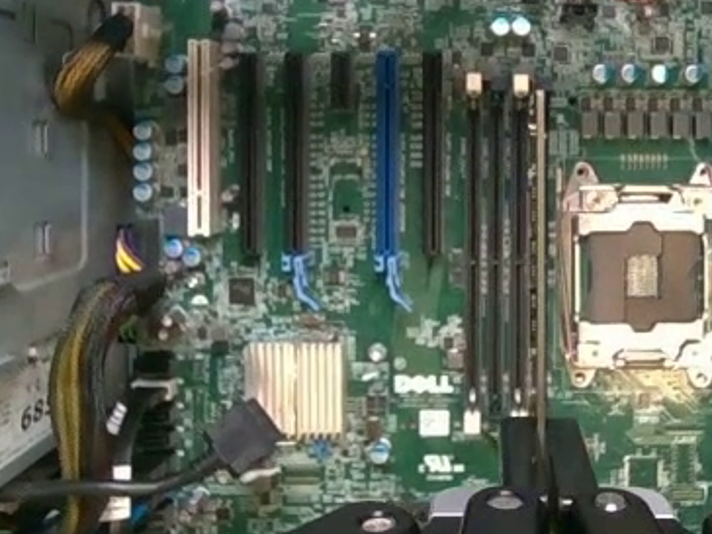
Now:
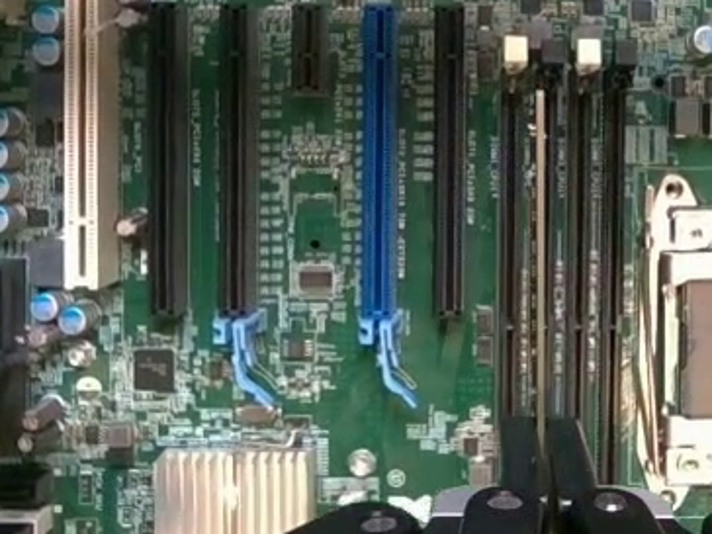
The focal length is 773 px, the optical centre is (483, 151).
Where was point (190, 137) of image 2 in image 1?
[265, 139]
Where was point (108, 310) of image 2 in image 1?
[212, 251]
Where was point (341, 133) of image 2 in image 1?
[362, 136]
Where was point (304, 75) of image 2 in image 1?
[338, 98]
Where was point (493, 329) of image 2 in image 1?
[463, 264]
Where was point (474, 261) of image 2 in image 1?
[450, 219]
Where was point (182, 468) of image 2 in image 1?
[261, 353]
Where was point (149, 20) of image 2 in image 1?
[239, 64]
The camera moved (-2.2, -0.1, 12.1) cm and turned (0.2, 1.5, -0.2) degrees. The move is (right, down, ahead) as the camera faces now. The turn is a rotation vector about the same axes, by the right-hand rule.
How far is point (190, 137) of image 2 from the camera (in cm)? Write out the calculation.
Same point in image 1: (265, 139)
Lens distortion: small
With the camera's turn undone = (265, 139) rotated by (-0.2, -1.5, 0.2) degrees = (243, 141)
Parallax in x = 243 - 190 = 53 px
Pixels from centre = 243 - 483 = -240 px
Depth = (focal length × move right - pixels from centre × move ahead) / parallax = (773 × (-2.2) - (-240) × 12.1) / 53 = (-1700.6 - (-2904)) / 53 = 1203.4 / 53 = 22.7 cm
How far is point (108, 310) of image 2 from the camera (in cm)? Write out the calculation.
Same point in image 1: (212, 251)
Lens distortion: small
With the camera's turn undone = (212, 251) rotated by (-0.2, -1.5, 0.2) degrees = (189, 254)
Parallax in x = 189 - 108 = 81 px
Pixels from centre = 189 - 483 = -294 px
Depth = (focal length × move right - pixels from centre × move ahead) / parallax = (773 × (-2.2) - (-294) × 12.1) / 81 = (-1700.6 - (-3557.4)) / 81 = 1856.8 / 81 = 22.9 cm
